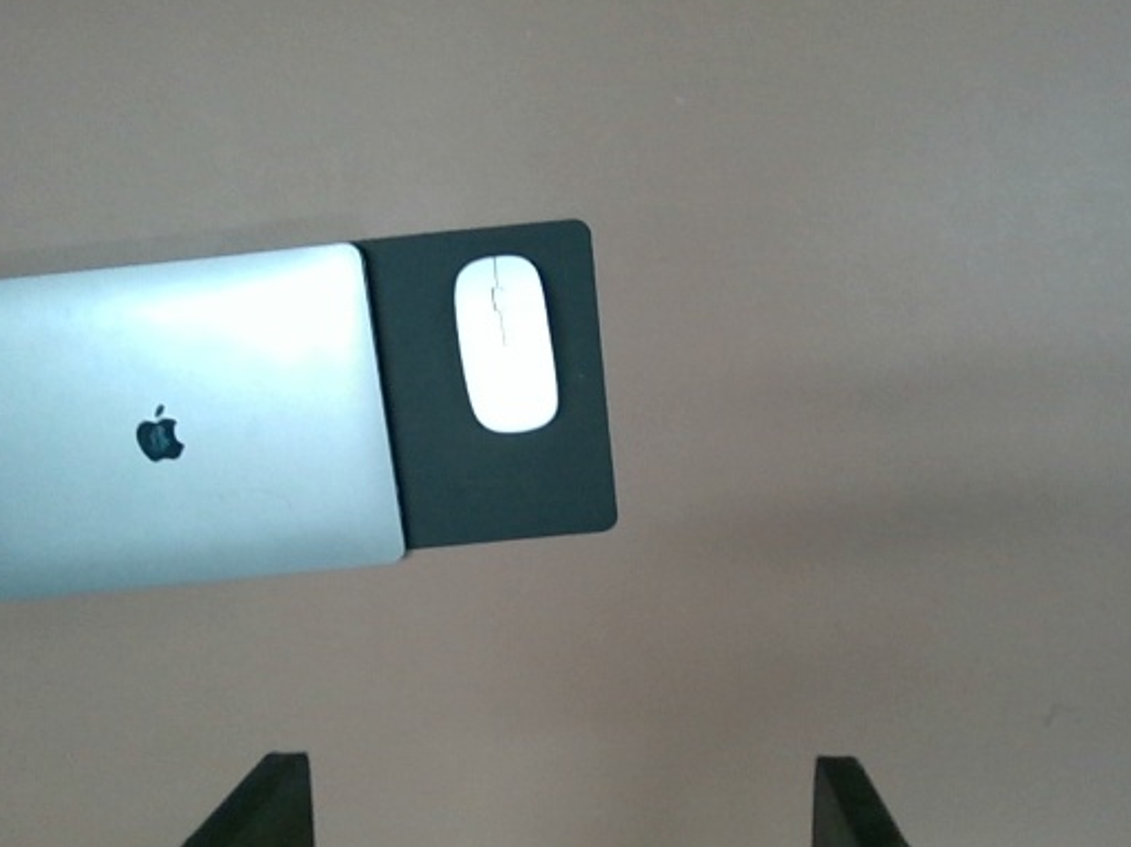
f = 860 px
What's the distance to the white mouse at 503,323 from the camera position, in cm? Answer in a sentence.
The white mouse at 503,323 has a depth from the camera of 55 cm.

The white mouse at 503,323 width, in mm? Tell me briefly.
The white mouse at 503,323 has a width of 57 mm.

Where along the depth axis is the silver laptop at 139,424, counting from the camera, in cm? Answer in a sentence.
The silver laptop at 139,424 is at a depth of 56 cm.

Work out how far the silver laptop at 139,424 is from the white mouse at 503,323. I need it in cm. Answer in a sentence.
The actual distance between the silver laptop at 139,424 and the white mouse at 503,323 is close to 25 cm.

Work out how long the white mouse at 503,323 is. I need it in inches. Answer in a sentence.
Based on the photo, the length of the white mouse at 503,323 is estimated at 5 in.

